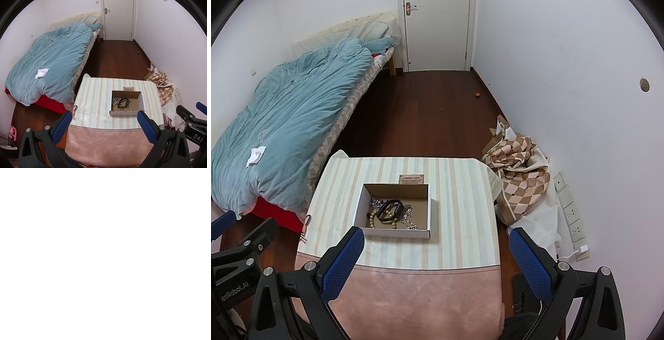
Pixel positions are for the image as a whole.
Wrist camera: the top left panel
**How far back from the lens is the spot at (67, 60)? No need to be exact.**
approximately 0.53 m

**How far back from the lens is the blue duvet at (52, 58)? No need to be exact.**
approximately 0.60 m

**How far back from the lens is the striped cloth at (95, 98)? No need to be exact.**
approximately 0.49 m

